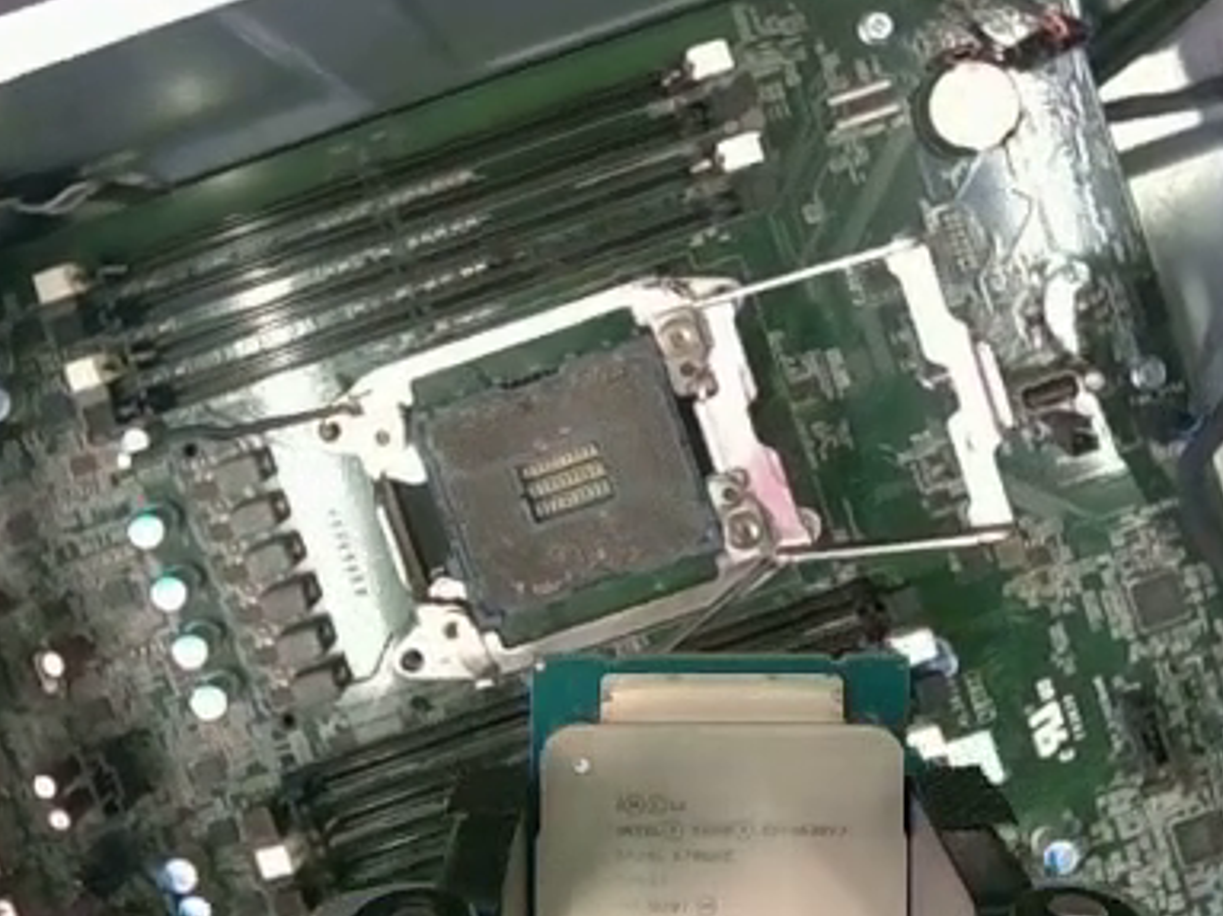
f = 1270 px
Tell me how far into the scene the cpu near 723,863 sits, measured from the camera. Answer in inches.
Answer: 5.6 in
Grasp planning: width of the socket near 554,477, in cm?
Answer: 5.8 cm
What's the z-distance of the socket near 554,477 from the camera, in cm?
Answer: 28.9 cm
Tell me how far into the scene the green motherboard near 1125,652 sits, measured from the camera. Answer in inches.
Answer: 11.7 in
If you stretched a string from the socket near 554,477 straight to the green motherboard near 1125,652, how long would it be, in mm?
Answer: 141 mm
